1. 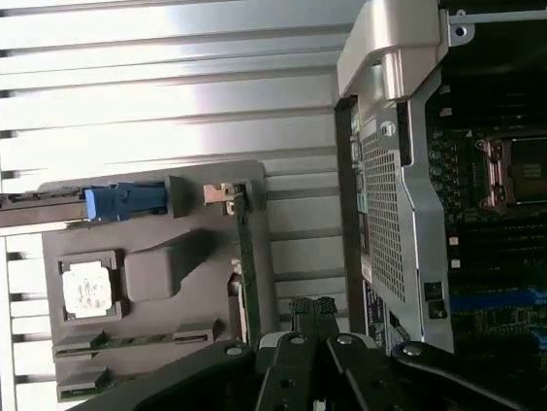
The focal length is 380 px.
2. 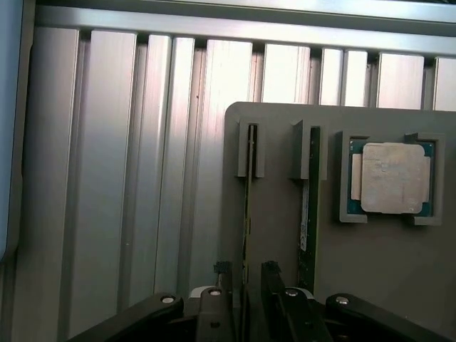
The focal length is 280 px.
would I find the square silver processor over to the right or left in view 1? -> left
